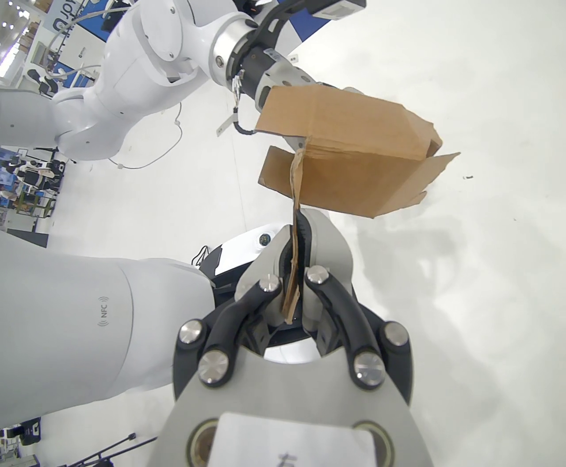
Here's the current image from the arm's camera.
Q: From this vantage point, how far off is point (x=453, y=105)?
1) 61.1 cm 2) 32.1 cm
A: 2
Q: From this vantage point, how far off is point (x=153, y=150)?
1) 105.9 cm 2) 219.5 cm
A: 2
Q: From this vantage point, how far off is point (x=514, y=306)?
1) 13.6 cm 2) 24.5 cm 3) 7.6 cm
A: 2
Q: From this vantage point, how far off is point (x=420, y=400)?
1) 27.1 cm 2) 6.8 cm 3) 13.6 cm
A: 1
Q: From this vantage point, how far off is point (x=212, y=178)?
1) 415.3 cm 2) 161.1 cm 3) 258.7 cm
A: 2
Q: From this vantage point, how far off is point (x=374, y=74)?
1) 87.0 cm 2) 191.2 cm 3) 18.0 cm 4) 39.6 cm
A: 4
